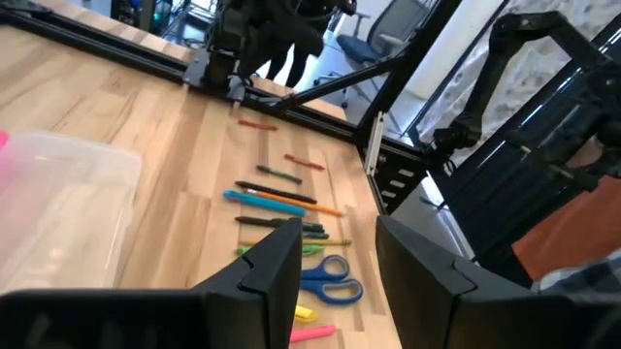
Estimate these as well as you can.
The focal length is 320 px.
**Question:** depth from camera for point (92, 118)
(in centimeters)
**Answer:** 47.4 cm

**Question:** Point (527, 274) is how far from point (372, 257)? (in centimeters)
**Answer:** 172.5 cm

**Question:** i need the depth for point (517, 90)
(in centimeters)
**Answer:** 224.6 cm

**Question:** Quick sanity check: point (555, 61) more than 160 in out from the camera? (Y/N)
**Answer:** N

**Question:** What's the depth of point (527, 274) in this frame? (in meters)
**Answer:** 1.766 m

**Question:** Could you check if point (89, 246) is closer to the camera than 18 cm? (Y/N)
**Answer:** N

